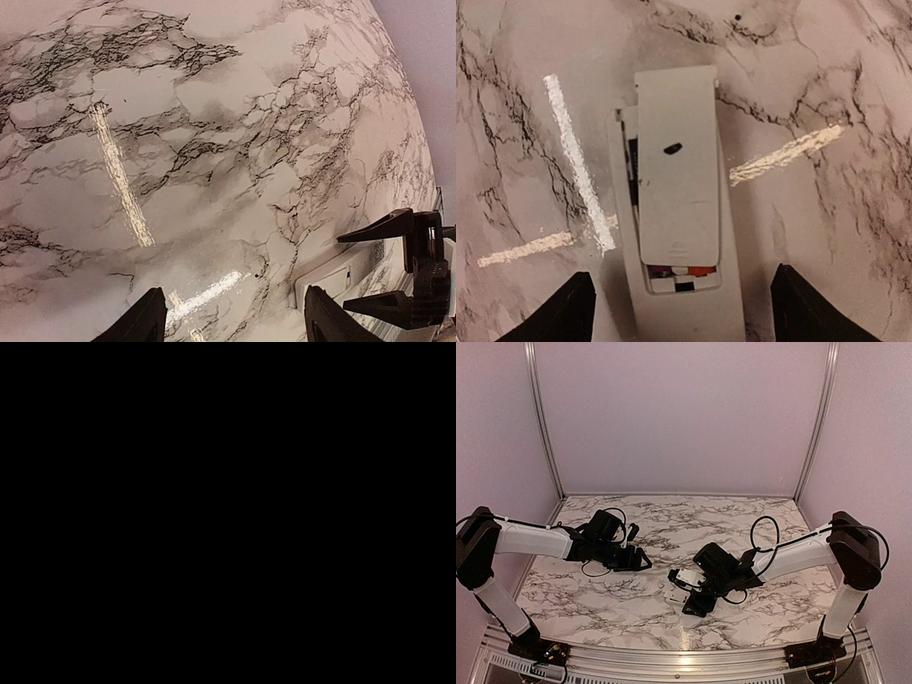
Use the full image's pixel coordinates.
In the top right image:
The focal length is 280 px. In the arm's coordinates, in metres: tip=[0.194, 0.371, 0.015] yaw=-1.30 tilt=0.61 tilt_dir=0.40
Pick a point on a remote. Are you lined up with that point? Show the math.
Remote: pixel (684, 314)
Going straight down, the gripper lands at: (684, 284)
Gap right in the picture ≈ 0.002 m
Gap up in the picture ≈ -0.005 m
Picture right, in the arm's axes = (cos(yaw), sin(yaw)) = (cos(-1.30), sin(-1.30)) = (0.267, -0.964)
Picture up, in the arm's axes = (-sin(yaw), cos(yaw)) = (0.964, 0.267)
Move = gap right × picture right + gap up × picture up = 0.002 × (0.267, -0.964) + (-0.005) × (0.964, 0.267) = (-0.004, -0.003) m
Goal = tip + move = (0.194, 0.371) + (-0.004, -0.003) = (0.190, 0.368) m
Distance to move = √((-0.004)² + (-0.003)²) = 0.005 m
Lined up (within 0.02 m)? 0.005 < 0.02, so yes
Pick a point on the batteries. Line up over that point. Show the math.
Batteries: pixel (697, 271)
Going straight down, the gripper lands at: (684, 284)
Gap right in the picture ≈ 0.006 m
Gap up in the picture ≈ 0.010 m
Picture right, in the arm's axes = (cos(yaw), sin(yaw)) = (cos(-1.30), sin(-1.30)) = (0.267, -0.964)
Picture up, in the arm's axes = (-sin(yaw), cos(yaw)) = (0.964, 0.267)
Move = gap right × picture right + gap up × picture up = 0.006 × (0.267, -0.964) + 0.010 × (0.964, 0.267) = (0.011, -0.003) m
Goal = tip + move = (0.194, 0.371) + (0.011, -0.003) = (0.205, 0.368) m
Distance to move = √(0.011² + (-0.003)²) = 0.011 m
Lined up already (within 0.02 m)? 0.011 < 0.02, so yes
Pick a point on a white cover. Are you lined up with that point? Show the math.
White cover: pixel (677, 170)
Going straight down, the gripper lands at: (684, 284)
Gap right in the picture ≈ 0.000 m
Gap up in the picture ≈ 0.041 m
Picture right, in the arm's axes = (cos(yaw), sin(yaw)) = (cos(-1.30), sin(-1.30)) = (0.267, -0.964)
Picture up, in the arm's axes = (-sin(yaw), cos(yaw)) = (0.964, 0.267)
Move = gap right × picture right + gap up × picture up = 0.000 × (0.267, -0.964) + 0.041 × (0.964, 0.267) = (0.040, 0.011) m
Goal = tip + move = (0.194, 0.371) + (0.040, 0.011) = (0.234, 0.382) m
Distance to move = √(0.040² + 0.011²) = 0.041 m
Lined up (within 0.02 m)? 0.041 ≥ 0.02, so no
